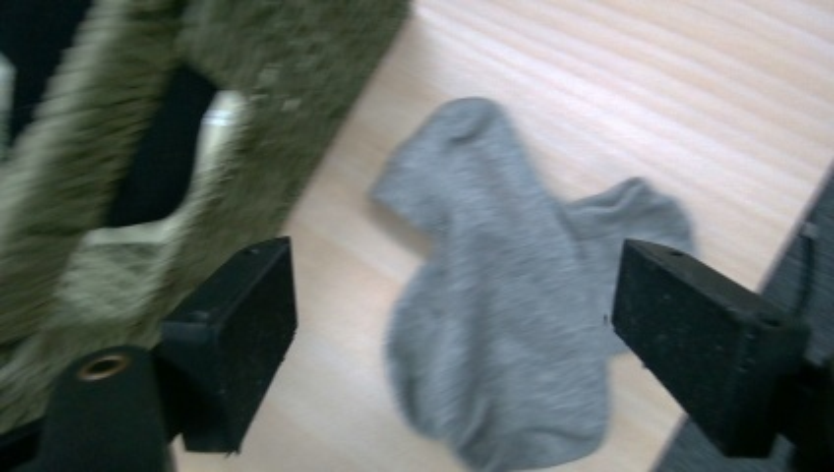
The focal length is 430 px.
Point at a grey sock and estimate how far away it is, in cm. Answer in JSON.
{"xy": [502, 295], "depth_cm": 18.9}
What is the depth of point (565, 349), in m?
0.184
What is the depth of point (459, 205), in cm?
19.4
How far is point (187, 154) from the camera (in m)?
0.185
